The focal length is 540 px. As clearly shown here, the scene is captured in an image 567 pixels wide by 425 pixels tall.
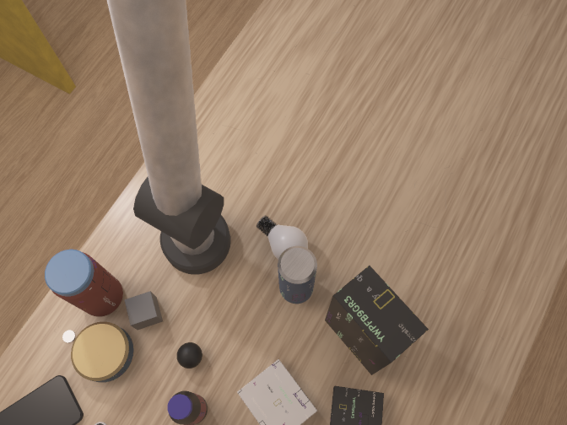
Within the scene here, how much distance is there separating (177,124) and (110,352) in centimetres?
40.2

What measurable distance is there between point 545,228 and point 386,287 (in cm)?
36.6

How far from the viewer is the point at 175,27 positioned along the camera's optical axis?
44.9cm

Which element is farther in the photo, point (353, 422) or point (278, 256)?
point (278, 256)

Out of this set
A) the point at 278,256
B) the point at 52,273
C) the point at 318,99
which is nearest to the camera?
the point at 52,273

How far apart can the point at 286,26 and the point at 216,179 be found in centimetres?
34.4

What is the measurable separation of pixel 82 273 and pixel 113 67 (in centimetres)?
138.2

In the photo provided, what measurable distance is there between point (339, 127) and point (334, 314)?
362mm

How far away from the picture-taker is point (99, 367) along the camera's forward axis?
77.3 cm

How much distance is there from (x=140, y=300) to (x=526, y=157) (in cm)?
67.9

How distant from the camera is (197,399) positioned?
2.354 ft

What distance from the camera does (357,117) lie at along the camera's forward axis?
3.153 feet

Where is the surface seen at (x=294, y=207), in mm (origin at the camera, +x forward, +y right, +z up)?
(899, 17, 9)

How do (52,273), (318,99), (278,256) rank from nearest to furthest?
1. (52,273)
2. (278,256)
3. (318,99)

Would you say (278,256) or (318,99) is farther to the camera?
(318,99)

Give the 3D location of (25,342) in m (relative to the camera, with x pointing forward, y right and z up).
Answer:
(0.821, -0.395, -0.200)

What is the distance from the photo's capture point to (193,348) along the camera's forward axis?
78.2cm

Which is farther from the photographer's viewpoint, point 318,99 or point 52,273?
point 318,99

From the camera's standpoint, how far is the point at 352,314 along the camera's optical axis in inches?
26.12

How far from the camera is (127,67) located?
484mm

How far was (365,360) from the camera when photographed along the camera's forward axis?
76.3cm

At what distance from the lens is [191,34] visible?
1.960 metres

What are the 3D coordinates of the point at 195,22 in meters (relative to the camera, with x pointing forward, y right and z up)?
(1.980, -0.324, 0.699)
